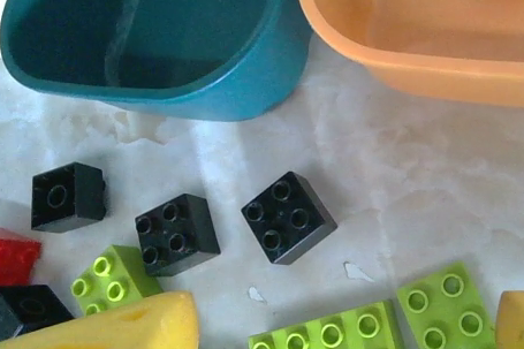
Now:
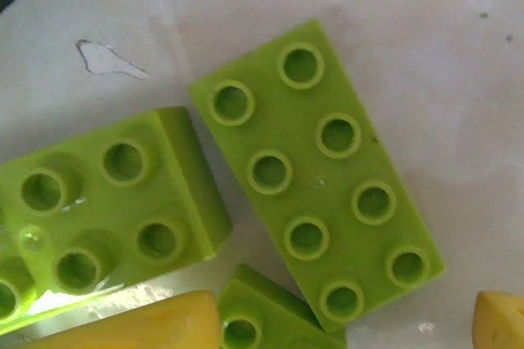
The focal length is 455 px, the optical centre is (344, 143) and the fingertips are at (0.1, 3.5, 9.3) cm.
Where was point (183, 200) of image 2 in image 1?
out of view
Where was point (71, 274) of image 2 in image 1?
out of view
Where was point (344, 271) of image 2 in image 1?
out of view
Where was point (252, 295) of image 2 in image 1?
out of view
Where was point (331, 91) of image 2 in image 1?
[467, 299]
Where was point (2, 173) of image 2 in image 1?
[313, 324]
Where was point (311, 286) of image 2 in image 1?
out of view
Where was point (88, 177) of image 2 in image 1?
[351, 331]
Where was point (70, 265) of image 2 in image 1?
out of view
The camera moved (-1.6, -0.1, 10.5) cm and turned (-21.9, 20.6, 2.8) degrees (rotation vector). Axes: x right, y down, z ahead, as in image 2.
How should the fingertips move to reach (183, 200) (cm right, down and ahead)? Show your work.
Match in image 1: out of view, so can't triangulate
Depth ≈ 8.8 cm
Right of the camera = (x − centre x) × depth / focal length = (183 − 344) × 8.8 / 455 = -3.1 cm
Down from the camera = (y − centre y) × depth / focal length = (200 − 143) × 8.8 / 455 = 1.1 cm
From the fingertips = (right, down, depth) − fingertips = (-3.1, 1.1, 8.8) − (0.1, 3.5, 9.3) = (-3.2, -2.4, -0.5) cm
Between the fingers? no
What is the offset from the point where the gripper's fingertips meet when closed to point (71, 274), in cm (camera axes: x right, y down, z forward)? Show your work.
Match in image 1: out of view, so can't triangulate
Depth ≈ 8.7 cm
Right of the camera = (x − centre x) × depth / focal length = (71 − 344) × 8.7 / 455 = -5.2 cm
Down from the camera = (y − centre y) × depth / focal length = (274 − 143) × 8.7 / 455 = 2.5 cm
From the fingertips = (right, down, depth) − fingertips = (-5.2, 2.5, 8.7) − (0.1, 3.5, 9.3) = (-5.3, -1.0, -0.6) cm
Between the fingers? no
